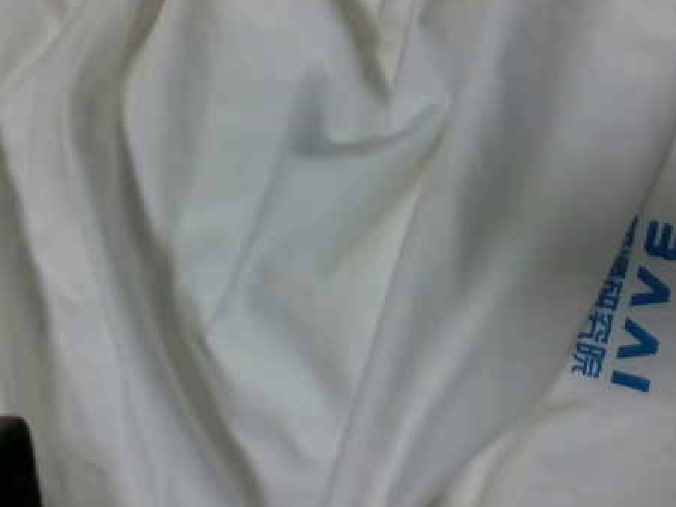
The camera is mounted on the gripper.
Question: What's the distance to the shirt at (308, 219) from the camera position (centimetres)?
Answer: Approx. 30.0 cm.

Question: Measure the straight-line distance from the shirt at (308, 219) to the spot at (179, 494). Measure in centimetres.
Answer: Approx. 9.9 cm.

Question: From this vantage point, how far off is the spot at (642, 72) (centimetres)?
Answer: Approx. 28.4 cm.

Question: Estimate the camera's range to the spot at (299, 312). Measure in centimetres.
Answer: Approx. 30.2 cm.

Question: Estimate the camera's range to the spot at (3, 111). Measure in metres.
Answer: Approx. 0.329 m.

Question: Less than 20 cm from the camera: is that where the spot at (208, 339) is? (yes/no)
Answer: No.

